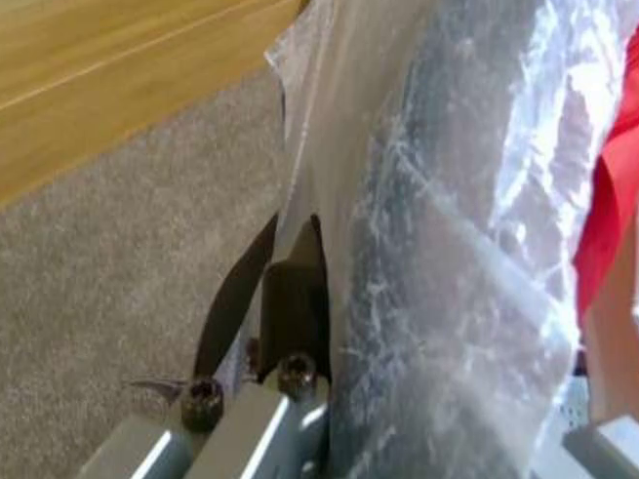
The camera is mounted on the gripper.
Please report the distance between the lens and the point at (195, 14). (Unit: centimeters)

Roughly 46.6cm

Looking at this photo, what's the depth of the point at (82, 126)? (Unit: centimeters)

Roughly 41.2cm

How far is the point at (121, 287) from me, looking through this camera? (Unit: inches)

Roughly 15.9in

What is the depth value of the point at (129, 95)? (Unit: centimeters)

Roughly 43.9cm

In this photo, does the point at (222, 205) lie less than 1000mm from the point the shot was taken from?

Yes

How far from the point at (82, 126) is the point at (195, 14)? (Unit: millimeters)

Roughly 138mm

